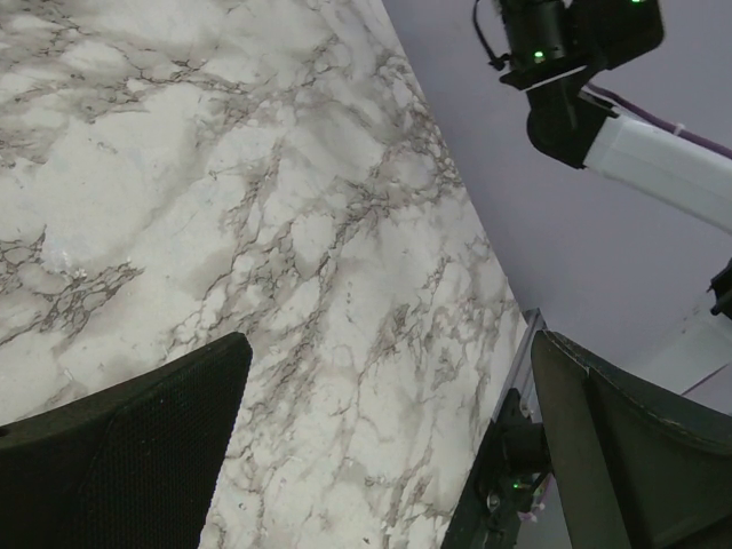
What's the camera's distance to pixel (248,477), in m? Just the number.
0.353
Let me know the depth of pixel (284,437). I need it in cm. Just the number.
38.5
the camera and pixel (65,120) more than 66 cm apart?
no
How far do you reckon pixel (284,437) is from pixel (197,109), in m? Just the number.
0.267
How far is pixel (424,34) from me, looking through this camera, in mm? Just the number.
758
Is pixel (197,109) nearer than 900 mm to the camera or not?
yes
